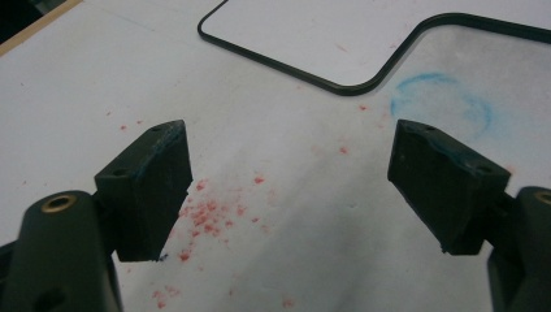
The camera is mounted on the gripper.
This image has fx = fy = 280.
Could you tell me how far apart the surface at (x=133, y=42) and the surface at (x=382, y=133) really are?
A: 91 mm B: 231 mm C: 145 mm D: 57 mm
B
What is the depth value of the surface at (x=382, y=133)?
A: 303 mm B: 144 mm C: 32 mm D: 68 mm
B
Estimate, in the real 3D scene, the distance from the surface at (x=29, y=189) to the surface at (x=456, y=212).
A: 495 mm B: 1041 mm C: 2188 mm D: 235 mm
D
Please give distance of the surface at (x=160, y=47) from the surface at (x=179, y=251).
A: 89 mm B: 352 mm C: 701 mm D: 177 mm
D
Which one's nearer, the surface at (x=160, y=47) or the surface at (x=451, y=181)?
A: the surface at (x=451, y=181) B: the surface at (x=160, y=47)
A
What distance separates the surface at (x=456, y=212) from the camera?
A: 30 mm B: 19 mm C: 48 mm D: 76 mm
D
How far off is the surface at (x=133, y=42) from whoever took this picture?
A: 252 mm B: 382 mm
A
